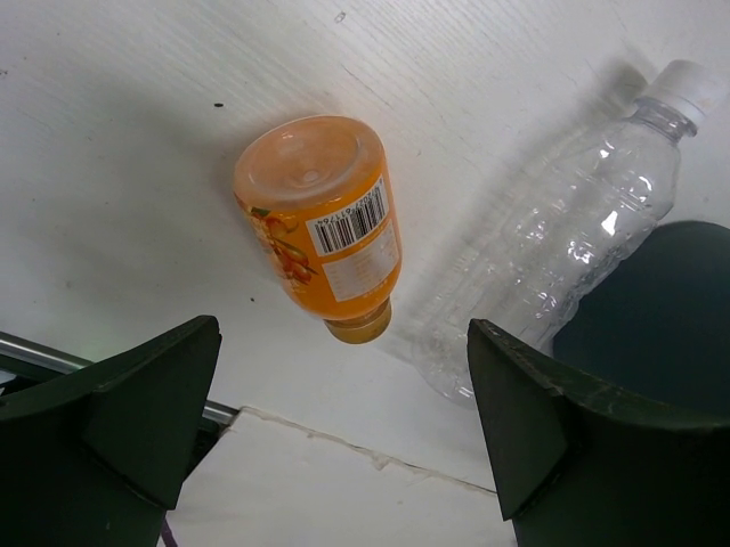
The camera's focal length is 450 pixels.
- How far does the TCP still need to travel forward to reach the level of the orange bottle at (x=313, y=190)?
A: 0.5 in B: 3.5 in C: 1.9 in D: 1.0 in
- C
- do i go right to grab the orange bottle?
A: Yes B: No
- B
